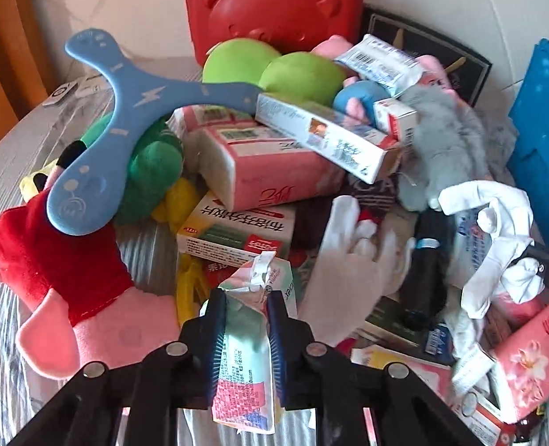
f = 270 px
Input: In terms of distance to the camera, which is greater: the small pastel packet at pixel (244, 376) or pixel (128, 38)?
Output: Pixel (128, 38).
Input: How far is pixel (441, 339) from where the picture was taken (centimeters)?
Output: 18.3cm.
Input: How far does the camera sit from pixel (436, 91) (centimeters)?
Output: 21.4cm.
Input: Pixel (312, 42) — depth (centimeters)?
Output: 34.3cm.
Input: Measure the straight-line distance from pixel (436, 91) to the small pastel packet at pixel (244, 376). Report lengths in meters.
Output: 0.287m.
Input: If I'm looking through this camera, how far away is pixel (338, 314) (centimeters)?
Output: 18.3cm.
